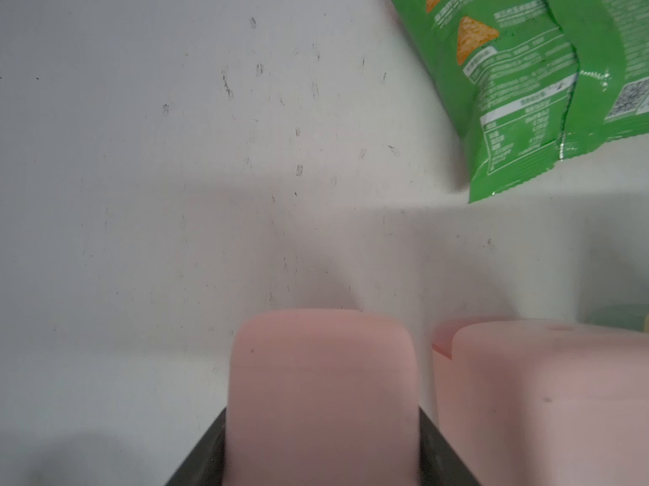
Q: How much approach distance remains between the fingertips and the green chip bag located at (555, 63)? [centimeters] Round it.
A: About 9 cm.
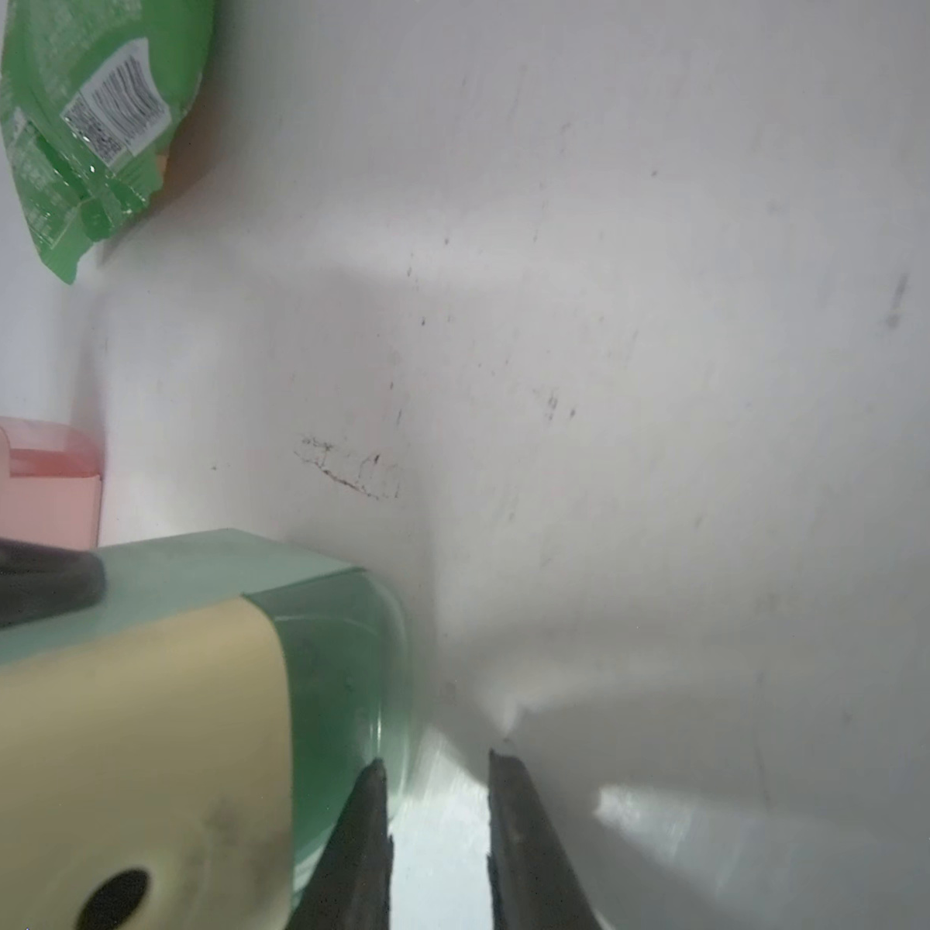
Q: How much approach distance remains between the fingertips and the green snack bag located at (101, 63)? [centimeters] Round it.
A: About 11 cm.
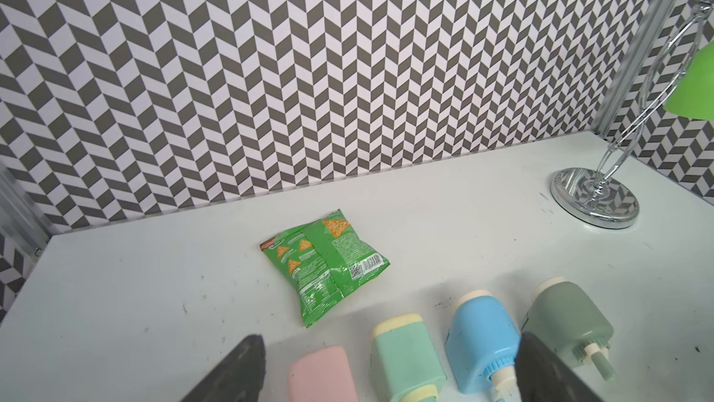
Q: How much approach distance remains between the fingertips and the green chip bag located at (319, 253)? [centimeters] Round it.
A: About 25 cm.
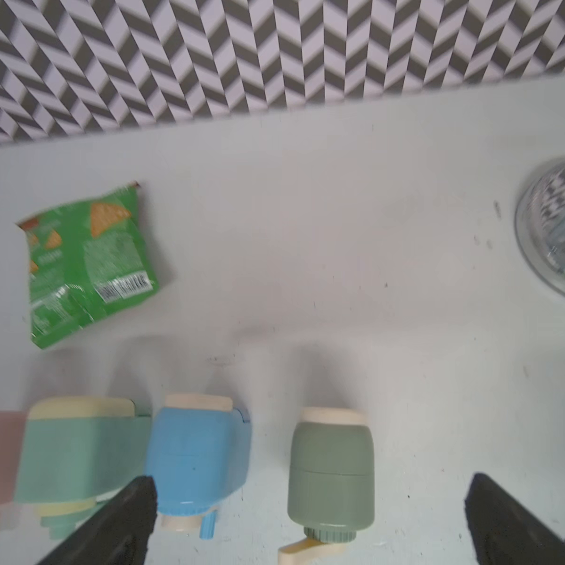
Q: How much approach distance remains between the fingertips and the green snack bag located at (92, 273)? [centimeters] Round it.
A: About 21 cm.
